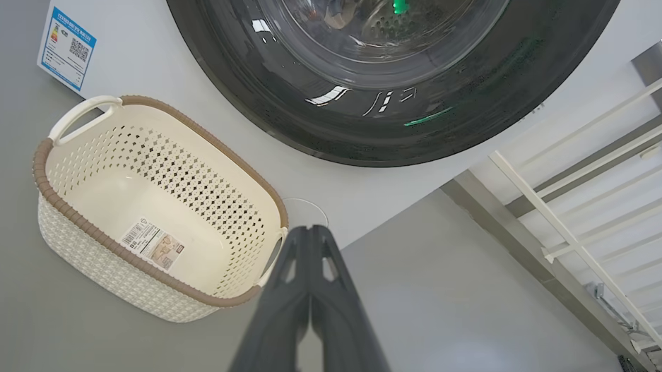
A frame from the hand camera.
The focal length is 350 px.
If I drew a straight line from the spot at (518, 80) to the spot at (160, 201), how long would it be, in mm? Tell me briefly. Around 499 millimeters, point to point.
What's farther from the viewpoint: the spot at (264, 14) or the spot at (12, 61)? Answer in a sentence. The spot at (12, 61), it's more distant.
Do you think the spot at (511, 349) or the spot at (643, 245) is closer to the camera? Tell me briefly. The spot at (511, 349), I think.
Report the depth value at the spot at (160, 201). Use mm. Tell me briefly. 514 millimeters.
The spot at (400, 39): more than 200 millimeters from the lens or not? yes
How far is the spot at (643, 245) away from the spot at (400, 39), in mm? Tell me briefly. About 1729 millimeters apart.
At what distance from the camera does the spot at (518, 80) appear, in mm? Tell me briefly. Roughly 354 millimeters from the viewpoint.
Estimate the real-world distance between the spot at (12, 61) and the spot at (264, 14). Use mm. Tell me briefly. Around 405 millimeters.
